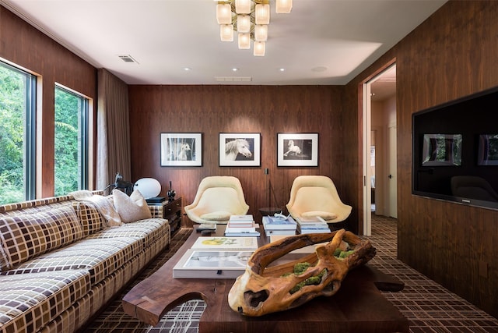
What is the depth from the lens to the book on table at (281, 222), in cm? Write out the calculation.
Edge pixels: (262, 223), (296, 223)
Real size across the view ≈ 29.2 cm
Size in pixels = 296 - 262 = 34 px
Focal length ≈ 270 px
Depth = focal length * real size / size in pixels = 270 * 29.2 / 34 = 231.9 cm
